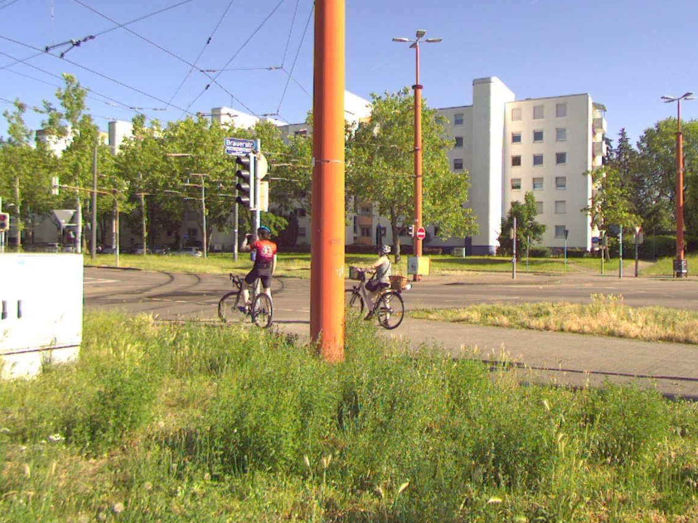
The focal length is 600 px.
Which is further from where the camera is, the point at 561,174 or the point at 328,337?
the point at 561,174

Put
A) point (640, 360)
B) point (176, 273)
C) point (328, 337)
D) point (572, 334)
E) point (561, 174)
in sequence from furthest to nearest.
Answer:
1. point (561, 174)
2. point (176, 273)
3. point (572, 334)
4. point (640, 360)
5. point (328, 337)

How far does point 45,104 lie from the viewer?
4474cm

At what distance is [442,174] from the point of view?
5669cm

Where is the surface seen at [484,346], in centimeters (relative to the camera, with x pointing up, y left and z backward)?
(-125, -209, -917)

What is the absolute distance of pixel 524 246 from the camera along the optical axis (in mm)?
66926

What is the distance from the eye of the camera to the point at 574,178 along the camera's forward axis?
69040 millimetres

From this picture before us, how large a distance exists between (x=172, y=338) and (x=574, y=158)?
68.6m

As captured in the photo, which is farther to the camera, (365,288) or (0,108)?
(0,108)

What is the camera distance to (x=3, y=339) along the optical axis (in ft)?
22.2

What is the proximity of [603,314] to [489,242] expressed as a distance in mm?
59877

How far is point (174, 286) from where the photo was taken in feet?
80.7

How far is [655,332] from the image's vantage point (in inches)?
416

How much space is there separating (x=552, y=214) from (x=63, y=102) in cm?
5260

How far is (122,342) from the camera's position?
26.1 feet

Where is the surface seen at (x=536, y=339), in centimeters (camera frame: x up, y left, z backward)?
(-124, -315, -997)

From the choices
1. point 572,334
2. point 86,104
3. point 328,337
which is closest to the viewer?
point 328,337

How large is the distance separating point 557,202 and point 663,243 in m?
12.2

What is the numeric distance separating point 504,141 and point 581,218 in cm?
1299

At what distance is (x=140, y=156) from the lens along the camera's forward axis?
5866 centimetres

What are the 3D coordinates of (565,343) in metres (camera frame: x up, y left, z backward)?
(-1.24, -3.40, -9.35)

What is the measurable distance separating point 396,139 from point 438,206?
6.96 metres

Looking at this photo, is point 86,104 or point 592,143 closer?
point 86,104
